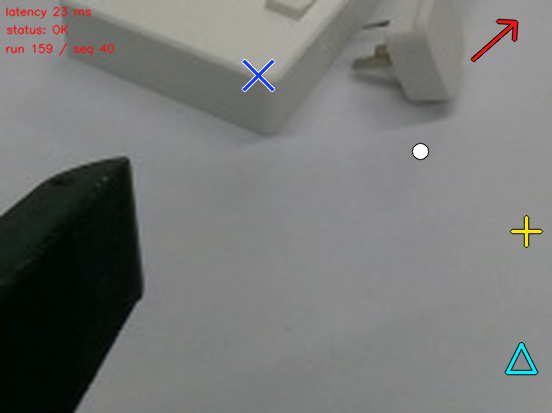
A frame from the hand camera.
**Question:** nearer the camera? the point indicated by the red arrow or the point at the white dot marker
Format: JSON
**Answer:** {"answer": "point at the white dot marker"}

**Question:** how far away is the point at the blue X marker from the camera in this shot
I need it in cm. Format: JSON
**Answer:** {"answer_cm": 20.4}

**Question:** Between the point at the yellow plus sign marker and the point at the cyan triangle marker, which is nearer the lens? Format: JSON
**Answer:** {"answer": "point at the cyan triangle marker"}

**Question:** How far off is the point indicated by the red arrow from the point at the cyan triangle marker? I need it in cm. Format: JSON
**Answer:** {"answer_cm": 17.0}

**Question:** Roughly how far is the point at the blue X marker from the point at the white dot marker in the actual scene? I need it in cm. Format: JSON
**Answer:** {"answer_cm": 6.3}

